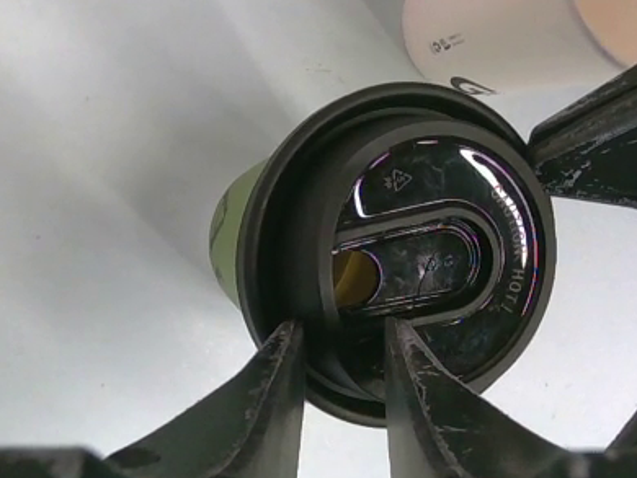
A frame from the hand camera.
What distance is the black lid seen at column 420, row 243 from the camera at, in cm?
Somewhere near 15.9 cm.

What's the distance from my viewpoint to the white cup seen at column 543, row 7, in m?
I'd say 0.196 m.

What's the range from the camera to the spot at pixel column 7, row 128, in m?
0.228 m or so.

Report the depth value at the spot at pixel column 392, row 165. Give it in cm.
About 15.4 cm.

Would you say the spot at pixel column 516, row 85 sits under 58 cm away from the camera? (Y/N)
Y.

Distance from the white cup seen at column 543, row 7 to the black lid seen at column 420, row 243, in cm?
9.3 cm or so.

